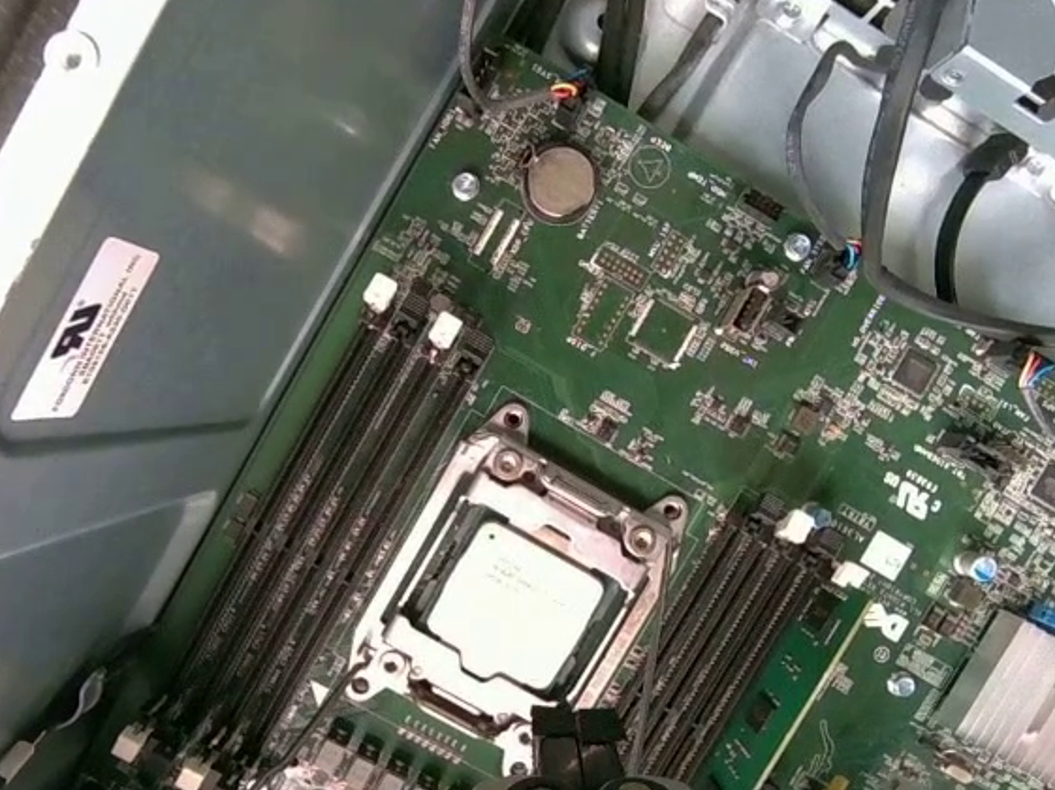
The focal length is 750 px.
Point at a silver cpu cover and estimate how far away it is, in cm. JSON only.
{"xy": [516, 597], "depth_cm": 22.0}
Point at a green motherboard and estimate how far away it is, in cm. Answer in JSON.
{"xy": [687, 352], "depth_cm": 22.5}
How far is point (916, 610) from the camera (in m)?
0.233
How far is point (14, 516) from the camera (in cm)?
12.0
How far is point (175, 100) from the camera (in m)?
0.100
